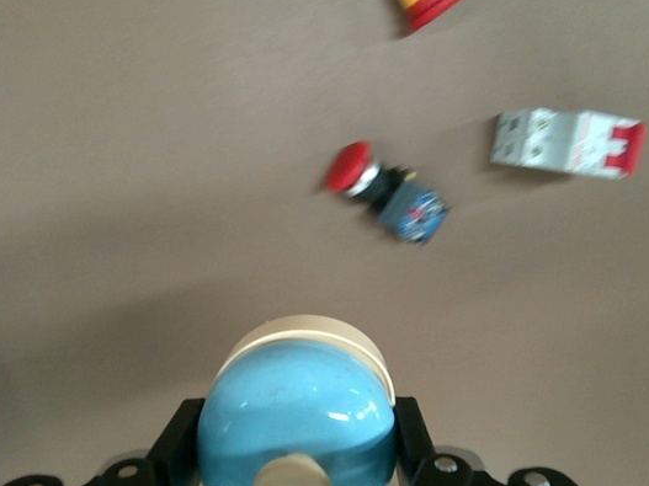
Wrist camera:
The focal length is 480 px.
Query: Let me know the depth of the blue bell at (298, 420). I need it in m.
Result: Roughly 0.117 m.
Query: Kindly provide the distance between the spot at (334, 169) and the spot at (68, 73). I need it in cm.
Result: Roughly 17.1 cm.
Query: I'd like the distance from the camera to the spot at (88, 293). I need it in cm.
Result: Roughly 31.3 cm.
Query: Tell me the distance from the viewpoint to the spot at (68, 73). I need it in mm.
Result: Roughly 283 mm.
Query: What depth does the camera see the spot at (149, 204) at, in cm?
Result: Roughly 30.9 cm.
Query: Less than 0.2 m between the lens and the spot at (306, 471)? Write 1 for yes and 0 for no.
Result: 1
